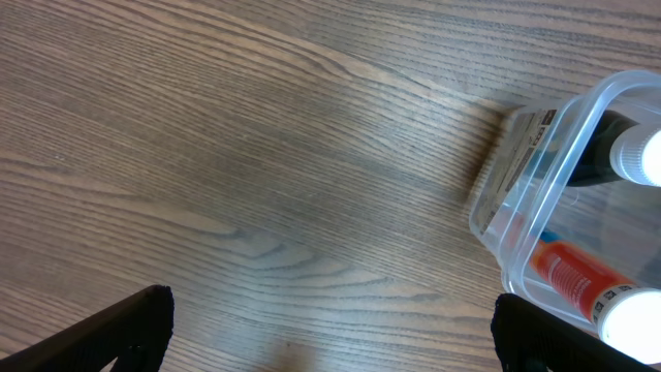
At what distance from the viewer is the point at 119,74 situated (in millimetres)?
264

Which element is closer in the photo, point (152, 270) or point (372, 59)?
point (372, 59)

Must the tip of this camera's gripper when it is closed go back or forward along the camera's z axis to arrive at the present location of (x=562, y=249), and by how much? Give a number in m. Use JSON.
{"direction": "forward", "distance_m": 0.100}

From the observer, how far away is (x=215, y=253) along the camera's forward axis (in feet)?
0.952

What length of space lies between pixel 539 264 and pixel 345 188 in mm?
144

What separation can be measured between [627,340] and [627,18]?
0.232 meters

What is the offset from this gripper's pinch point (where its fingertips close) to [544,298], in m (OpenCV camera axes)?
(0.126, 0.031, 0.099)

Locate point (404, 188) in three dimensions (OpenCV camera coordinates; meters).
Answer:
(0.059, 0.001, 0.274)

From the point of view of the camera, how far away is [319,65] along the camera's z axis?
0.845 ft

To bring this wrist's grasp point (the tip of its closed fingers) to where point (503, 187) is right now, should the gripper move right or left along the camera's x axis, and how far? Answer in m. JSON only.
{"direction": "right", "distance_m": 0.113}

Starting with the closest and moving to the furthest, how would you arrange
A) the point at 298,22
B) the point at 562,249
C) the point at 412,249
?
the point at 562,249, the point at 298,22, the point at 412,249

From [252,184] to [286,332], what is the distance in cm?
13.8

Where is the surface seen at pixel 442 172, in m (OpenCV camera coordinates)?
(0.089, -0.012, 0.270)

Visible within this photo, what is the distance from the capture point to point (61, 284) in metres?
0.302

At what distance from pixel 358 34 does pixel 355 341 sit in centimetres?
25.9

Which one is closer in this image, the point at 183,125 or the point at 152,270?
the point at 183,125

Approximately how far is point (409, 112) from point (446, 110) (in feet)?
0.095

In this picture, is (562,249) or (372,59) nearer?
(562,249)

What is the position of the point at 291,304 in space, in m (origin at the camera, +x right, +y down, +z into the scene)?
(-0.035, 0.104, 0.297)

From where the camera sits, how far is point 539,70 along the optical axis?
0.829ft

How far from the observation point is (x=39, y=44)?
0.262 m

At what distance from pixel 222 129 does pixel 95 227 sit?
0.145 metres

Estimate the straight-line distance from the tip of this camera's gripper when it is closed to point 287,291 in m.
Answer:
0.211

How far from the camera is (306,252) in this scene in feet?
0.942

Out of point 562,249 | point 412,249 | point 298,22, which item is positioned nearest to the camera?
point 562,249

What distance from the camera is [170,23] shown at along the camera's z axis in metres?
0.255

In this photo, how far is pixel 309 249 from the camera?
287 millimetres
